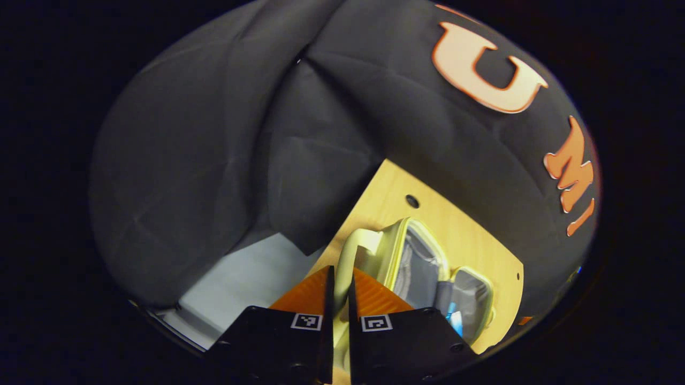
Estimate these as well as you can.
Question: Along the viewing direction, how far away is the surface at (382, 120)?
[1] 30.8 cm
[2] 45.9 cm
Answer: 2

Question: Less than 100 cm from the camera: is that where the surface at (454, 179) is?
[1] No
[2] Yes
Answer: 2

Question: Between the surface at (410, 239) and the surface at (205, 195), which is nearer the lens?
[1] the surface at (410, 239)
[2] the surface at (205, 195)
Answer: 1

Question: The surface at (324, 89) is less than 100 cm from camera, true?
[1] Yes
[2] No
Answer: 1

Question: camera to the surface at (373, 91) distance pls
[1] 39.3 cm
[2] 22.8 cm
Answer: 1

Question: depth of the surface at (389, 320)
[1] 3.8 cm
[2] 2.3 cm
[3] 6.1 cm
Answer: 3

Question: How far would I have to move to get from the surface at (205, 195) to the surface at (382, 120) in a straight line?
[1] 58.8 cm
[2] 128.5 cm
Answer: 1

